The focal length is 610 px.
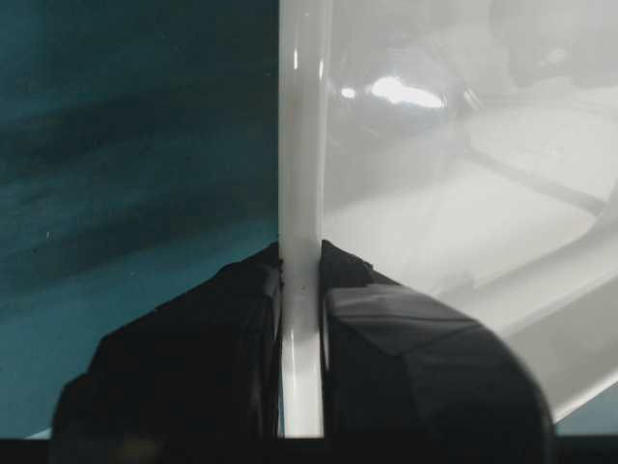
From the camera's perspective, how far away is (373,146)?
0.574 feet

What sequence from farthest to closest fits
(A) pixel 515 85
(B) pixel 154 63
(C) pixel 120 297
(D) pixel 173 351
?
(A) pixel 515 85 → (C) pixel 120 297 → (B) pixel 154 63 → (D) pixel 173 351

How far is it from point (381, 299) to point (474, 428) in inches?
1.33

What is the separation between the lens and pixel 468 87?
0.605 feet

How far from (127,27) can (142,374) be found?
7.6 centimetres

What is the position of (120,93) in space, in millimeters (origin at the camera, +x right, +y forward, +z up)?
(-38, 133, 30)

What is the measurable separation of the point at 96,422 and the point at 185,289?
0.037 m

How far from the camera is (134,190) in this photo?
0.144m

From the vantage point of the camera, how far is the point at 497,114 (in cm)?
19.7

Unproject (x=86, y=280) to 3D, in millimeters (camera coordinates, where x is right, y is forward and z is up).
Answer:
(-52, 150, -13)

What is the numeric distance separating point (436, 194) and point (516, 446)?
12.2 cm

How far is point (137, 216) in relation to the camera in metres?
0.147

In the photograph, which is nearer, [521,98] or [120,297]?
[120,297]

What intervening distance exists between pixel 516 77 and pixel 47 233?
14.7 centimetres

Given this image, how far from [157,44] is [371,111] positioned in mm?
63

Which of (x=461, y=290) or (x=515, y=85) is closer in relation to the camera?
(x=515, y=85)

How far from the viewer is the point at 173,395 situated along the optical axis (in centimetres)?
8.7

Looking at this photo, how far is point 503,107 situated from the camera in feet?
0.646

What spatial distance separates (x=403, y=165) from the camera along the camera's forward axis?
185 millimetres

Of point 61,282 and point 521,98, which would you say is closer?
point 61,282

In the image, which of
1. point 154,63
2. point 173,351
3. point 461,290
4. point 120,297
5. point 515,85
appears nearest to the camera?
point 173,351

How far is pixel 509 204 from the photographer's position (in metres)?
0.223

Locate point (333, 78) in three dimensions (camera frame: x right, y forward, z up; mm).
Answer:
(10, 158, 39)
